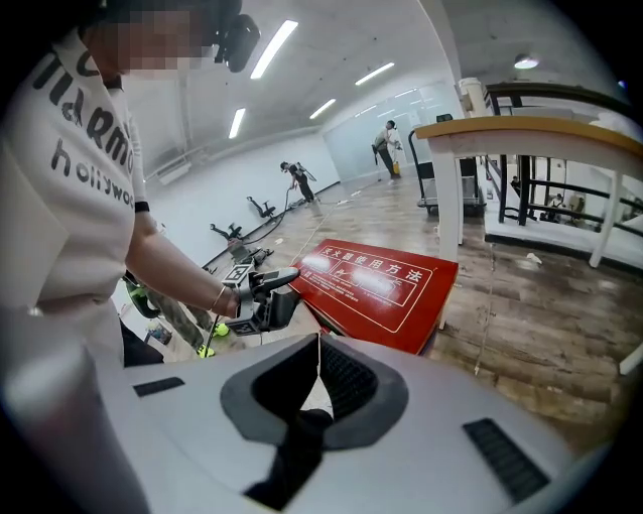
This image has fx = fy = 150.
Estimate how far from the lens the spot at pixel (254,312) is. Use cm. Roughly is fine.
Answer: Close to 26 cm.
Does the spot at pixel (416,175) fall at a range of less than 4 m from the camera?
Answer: yes
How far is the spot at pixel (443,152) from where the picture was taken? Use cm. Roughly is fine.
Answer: It's 23 cm away.
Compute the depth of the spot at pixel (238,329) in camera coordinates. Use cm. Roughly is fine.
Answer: 26 cm.
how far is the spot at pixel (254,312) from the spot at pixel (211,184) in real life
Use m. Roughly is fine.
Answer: About 5.09 m apart.
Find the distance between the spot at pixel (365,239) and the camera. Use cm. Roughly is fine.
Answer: Roughly 148 cm.
